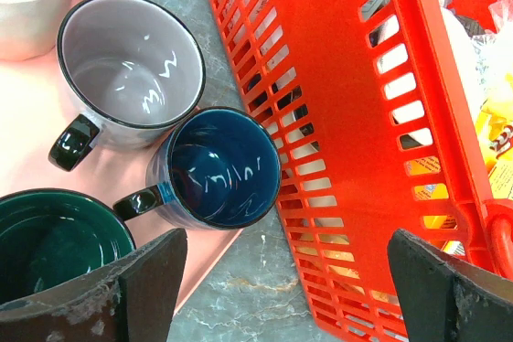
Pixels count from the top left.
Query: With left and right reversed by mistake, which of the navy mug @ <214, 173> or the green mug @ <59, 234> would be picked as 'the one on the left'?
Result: the navy mug
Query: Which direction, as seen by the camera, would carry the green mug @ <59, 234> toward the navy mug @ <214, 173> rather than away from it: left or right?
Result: right
